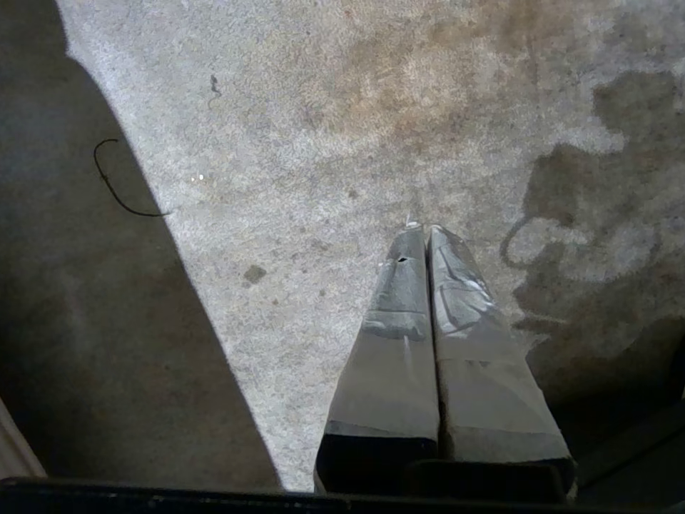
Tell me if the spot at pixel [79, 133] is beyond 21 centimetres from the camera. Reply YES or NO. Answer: YES.
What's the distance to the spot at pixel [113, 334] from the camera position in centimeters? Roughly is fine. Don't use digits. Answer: Fifty-five centimetres.
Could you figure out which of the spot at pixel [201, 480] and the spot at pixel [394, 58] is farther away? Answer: The spot at pixel [201, 480].
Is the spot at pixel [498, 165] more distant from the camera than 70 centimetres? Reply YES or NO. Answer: NO.
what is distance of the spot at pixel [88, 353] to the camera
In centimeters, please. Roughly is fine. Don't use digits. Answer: Fifty-six centimetres.
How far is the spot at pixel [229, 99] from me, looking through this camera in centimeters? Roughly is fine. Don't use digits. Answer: Forty-six centimetres.
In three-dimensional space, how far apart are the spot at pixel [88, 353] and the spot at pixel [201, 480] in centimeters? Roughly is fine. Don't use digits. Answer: Twenty-one centimetres.
